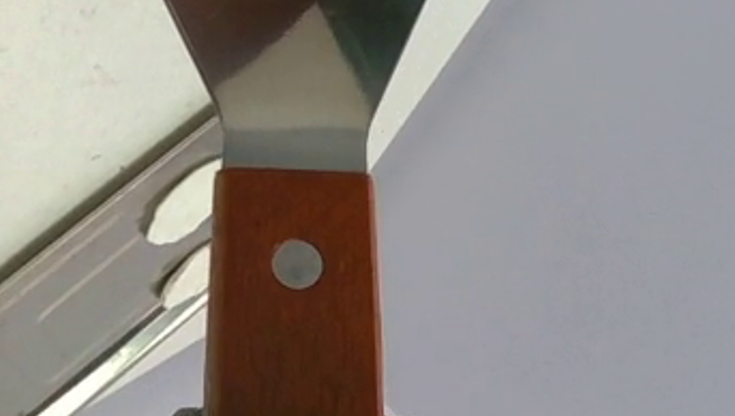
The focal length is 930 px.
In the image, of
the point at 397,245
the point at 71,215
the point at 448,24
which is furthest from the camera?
the point at 397,245

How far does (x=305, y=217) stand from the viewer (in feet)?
0.422

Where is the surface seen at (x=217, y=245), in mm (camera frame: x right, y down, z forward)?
(-21, 5, 127)

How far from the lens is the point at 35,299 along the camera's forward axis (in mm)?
491

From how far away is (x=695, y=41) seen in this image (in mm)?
687

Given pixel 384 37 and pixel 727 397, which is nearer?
pixel 384 37

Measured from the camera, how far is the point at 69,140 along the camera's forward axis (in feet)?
1.331

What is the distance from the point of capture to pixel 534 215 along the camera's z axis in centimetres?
78.7

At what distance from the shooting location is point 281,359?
0.119m

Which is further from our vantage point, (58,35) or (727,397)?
(727,397)

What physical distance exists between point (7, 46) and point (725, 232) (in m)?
0.550

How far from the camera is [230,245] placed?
0.126 metres

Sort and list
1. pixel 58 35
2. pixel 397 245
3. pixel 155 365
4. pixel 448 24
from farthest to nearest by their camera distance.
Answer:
pixel 397 245, pixel 155 365, pixel 448 24, pixel 58 35

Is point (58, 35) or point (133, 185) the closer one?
point (58, 35)

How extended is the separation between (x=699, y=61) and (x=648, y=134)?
0.208 ft

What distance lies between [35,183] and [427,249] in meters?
0.492

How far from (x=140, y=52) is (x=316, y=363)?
1.002 ft

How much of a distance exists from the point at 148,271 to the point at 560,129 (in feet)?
1.151

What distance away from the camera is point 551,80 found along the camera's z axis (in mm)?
752

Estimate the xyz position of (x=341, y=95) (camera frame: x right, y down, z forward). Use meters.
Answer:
(-0.004, -0.016, 0.140)

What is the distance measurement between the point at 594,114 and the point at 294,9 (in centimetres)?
63.5

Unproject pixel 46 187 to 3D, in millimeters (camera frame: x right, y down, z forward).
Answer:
(-147, -9, 419)

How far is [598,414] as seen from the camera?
2.627 ft
